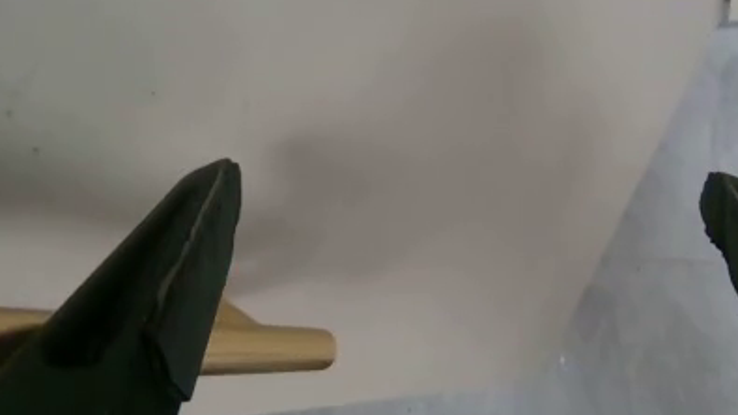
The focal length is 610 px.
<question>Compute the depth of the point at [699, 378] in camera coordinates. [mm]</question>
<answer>That's 604 millimeters.</answer>
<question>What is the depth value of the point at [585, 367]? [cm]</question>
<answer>66.6 centimeters from the camera.</answer>
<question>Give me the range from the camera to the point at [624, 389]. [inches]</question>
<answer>I'd say 25.2 inches.</answer>
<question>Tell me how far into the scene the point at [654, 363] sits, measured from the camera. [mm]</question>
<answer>I'd say 630 millimeters.</answer>
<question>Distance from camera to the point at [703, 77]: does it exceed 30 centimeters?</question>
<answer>Yes</answer>
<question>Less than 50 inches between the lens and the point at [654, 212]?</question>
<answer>Yes</answer>
